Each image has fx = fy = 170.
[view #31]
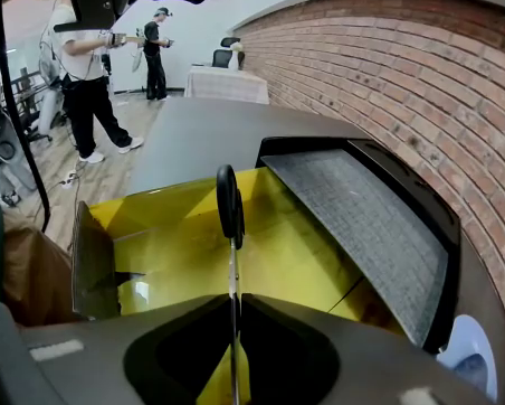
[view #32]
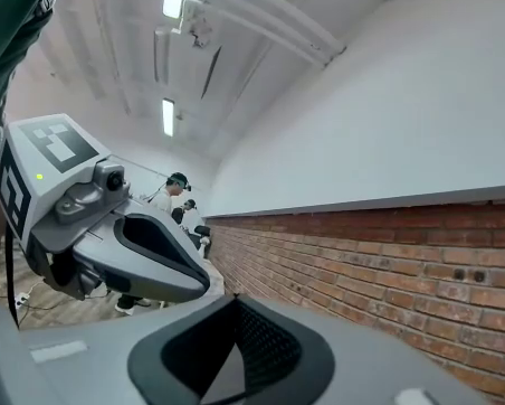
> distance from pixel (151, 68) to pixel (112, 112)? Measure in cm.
231.9 cm.
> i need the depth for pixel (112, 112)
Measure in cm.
344.5 cm.
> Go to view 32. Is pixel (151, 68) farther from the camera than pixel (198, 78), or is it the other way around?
Pixel (151, 68).
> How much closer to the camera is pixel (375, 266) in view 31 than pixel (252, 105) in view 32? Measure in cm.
245.1 cm.
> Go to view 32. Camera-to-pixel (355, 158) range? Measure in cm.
75.8 cm.
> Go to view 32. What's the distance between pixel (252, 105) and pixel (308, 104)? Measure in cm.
145.3 cm.
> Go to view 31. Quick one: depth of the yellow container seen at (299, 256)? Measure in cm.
15.8 cm.
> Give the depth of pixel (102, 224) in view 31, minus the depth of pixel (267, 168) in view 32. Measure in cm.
-154.3 cm.
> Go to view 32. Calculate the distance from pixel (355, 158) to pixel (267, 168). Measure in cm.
97.2 cm.
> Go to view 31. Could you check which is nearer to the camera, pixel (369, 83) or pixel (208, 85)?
Pixel (369, 83).
